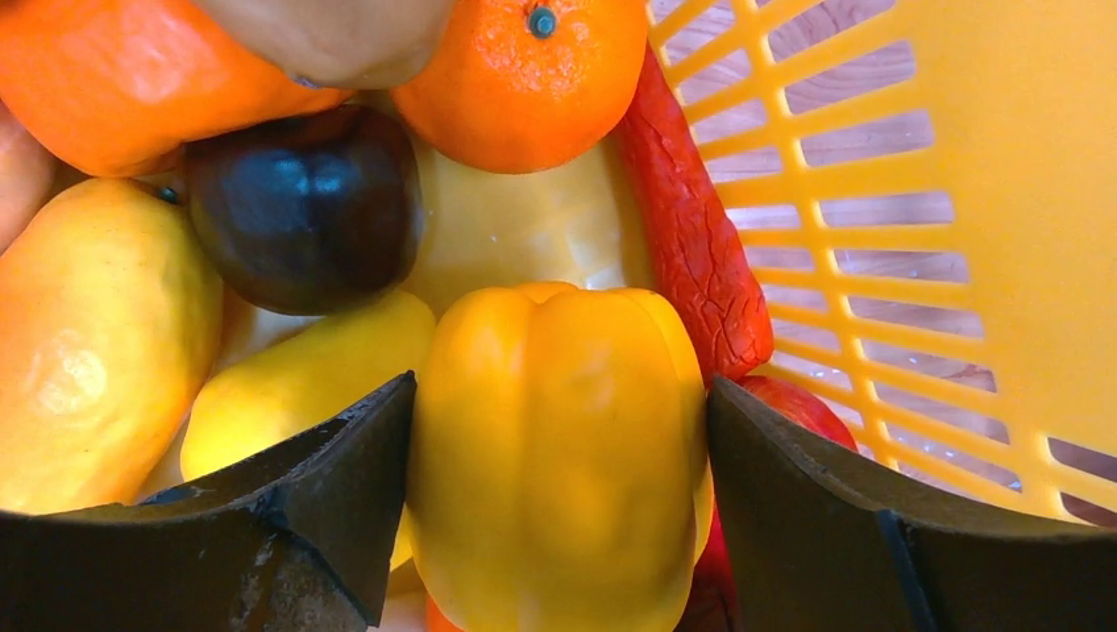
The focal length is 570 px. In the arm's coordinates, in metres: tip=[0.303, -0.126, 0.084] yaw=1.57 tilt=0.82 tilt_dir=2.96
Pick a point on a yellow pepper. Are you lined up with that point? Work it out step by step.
Yellow pepper: at (553, 448)
Spot straight below the gripper: (563, 387)
Error right in the picture ≈ -0.009 m
Error up in the picture ≈ -0.004 m
Picture right, in the arm's axes = (cos(yaw), sin(yaw)) = (cos(1.57), sin(1.57)) = (0.001, 1.000)
Picture up, in the arm's axes = (-sin(yaw), cos(yaw)) = (-1.000, 0.001)
Move = error right × picture right + error up × picture up = -0.009 × (0.001, 1.000) + (-0.004) × (-1.000, 0.001) = (0.004, -0.009) m
Goal = tip + move = (0.303, -0.126) + (0.004, -0.009) = (0.307, -0.135) m
Length of the move = √(0.004² + (-0.009)²) = 0.010 m
Lined up (within 0.02 m)? 0.010 < 0.02, so yes
